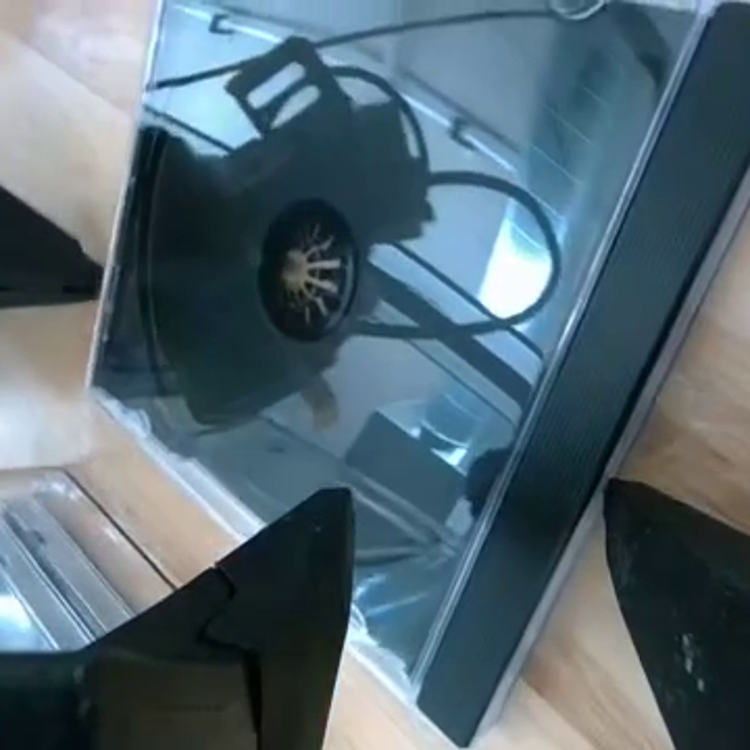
[request] Quick check: fingertips to the case at column 444, row 178, along the approach axis, how far, in millimetres? Digits only.
[reply] 23
[request] What lateral offset do the fingertips have to make up to be aligned with the case at column 444, row 178, in millimetres?
[reply] left 5
[request] Identify whether the end effector should move up or down in the wrist image to point at the case at column 444, row 178.
[reply] up
